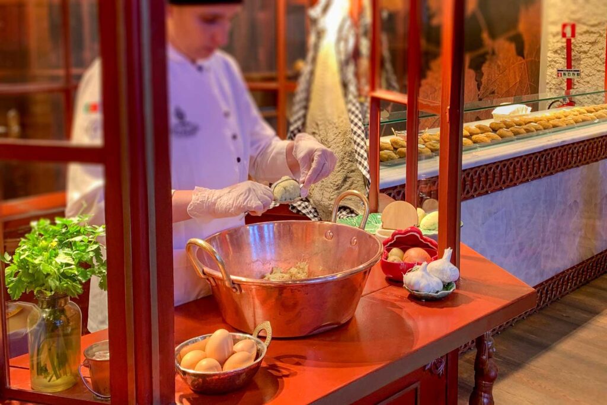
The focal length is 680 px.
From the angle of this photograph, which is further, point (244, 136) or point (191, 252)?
point (191, 252)

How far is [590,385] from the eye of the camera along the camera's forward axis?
2.92 meters

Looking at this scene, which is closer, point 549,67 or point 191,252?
point 191,252

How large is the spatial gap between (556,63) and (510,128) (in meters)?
0.73

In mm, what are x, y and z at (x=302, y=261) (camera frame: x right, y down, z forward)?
(-2, 143, 1643)

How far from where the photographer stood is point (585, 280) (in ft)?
13.8

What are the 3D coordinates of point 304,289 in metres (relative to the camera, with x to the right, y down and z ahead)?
(0.00, 0.18, 1.37)

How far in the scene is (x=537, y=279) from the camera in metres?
3.69

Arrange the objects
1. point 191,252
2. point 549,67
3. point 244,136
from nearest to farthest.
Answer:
1. point 244,136
2. point 191,252
3. point 549,67

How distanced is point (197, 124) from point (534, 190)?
9.58 ft

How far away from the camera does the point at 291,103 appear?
1.16m

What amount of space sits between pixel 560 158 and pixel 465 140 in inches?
37.2

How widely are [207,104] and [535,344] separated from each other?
9.08 feet

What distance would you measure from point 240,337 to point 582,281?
3.40 metres

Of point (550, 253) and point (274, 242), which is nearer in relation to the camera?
point (274, 242)

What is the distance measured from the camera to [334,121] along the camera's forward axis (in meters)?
1.30

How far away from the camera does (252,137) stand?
1140 millimetres

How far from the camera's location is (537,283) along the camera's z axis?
3695mm

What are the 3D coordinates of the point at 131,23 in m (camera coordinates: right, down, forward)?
(-0.24, -0.25, 0.94)

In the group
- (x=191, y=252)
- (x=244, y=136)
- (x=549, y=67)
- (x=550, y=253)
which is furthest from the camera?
(x=550, y=253)

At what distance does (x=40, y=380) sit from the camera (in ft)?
4.15

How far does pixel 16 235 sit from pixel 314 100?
1.84 feet

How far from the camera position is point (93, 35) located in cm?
94
